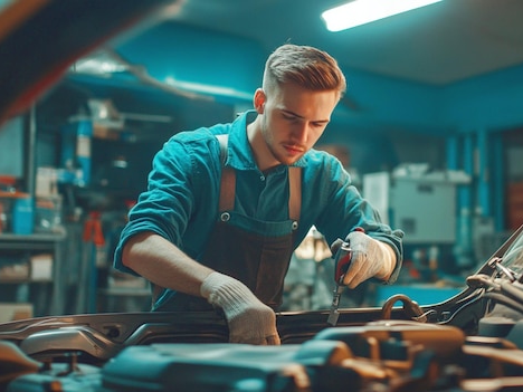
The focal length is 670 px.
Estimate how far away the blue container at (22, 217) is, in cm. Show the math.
Edges: (23, 197), (23, 234)
Physical size ≈ 26.1 cm
Size in the image = 234 - 197 = 37 px
Distance from the camera = focal length · physical size / size in the image = 670 · 26.1 / 37 = 472.6 cm
